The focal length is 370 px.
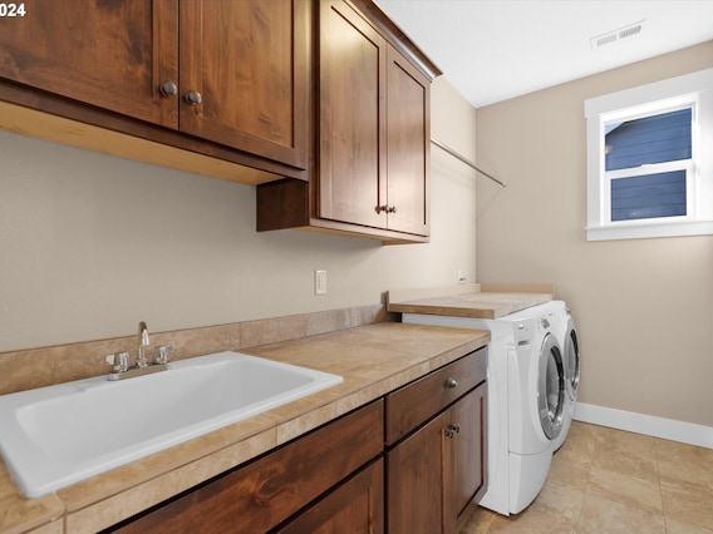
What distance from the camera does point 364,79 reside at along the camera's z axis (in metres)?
1.51

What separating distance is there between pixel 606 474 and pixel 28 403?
2642mm

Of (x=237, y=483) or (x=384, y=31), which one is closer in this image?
(x=237, y=483)

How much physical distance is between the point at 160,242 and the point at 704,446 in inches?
133

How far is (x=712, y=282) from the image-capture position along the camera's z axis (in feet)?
7.72

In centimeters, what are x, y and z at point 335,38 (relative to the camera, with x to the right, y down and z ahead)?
(-7, -85, 137)

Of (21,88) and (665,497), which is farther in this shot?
(665,497)

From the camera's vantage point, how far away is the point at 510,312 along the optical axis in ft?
6.28

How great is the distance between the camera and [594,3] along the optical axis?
201cm

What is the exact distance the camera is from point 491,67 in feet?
8.80

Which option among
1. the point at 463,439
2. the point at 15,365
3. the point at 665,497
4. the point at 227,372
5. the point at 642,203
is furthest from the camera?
the point at 642,203

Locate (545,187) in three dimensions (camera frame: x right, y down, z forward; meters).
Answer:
(1.58, -0.67, 3.01)

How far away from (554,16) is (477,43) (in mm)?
452

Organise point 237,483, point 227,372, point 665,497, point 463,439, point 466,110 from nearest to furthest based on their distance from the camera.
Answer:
1. point 237,483
2. point 227,372
3. point 463,439
4. point 665,497
5. point 466,110

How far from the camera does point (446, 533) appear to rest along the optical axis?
134 cm

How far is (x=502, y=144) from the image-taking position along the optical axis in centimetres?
324

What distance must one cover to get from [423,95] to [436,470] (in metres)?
1.75

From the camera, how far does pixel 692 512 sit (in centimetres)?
173

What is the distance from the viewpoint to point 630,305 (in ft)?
8.66

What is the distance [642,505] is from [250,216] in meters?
2.34

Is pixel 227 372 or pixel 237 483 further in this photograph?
pixel 227 372

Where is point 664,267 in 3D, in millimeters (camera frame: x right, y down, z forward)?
(2173, 4, 2503)

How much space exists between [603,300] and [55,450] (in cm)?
319
